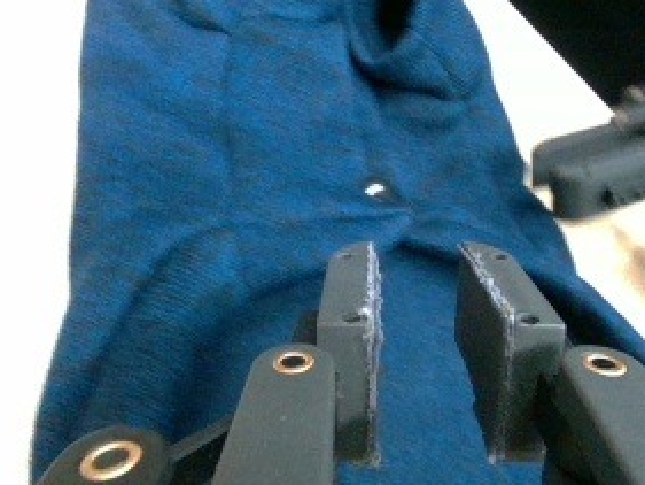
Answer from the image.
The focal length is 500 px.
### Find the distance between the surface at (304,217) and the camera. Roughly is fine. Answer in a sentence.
The camera is separated from the surface at (304,217) by 0.18 meters.

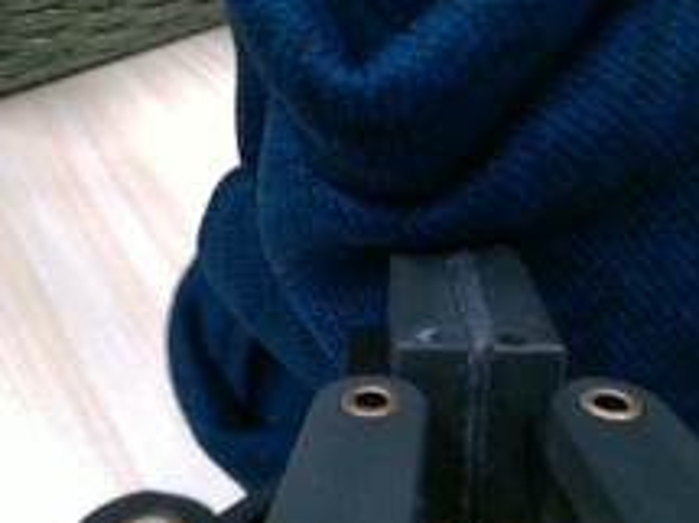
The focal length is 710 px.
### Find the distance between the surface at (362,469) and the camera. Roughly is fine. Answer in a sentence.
The camera is separated from the surface at (362,469) by 0.06 meters.

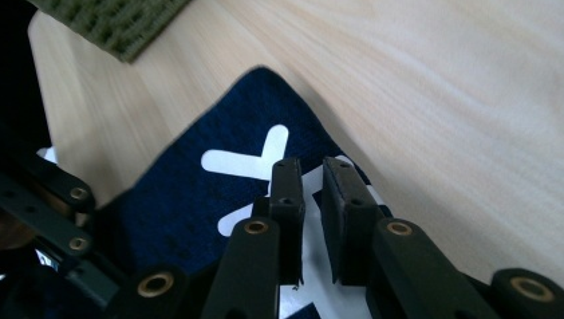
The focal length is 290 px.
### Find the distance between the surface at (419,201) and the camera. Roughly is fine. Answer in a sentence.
The camera is separated from the surface at (419,201) by 0.12 meters.

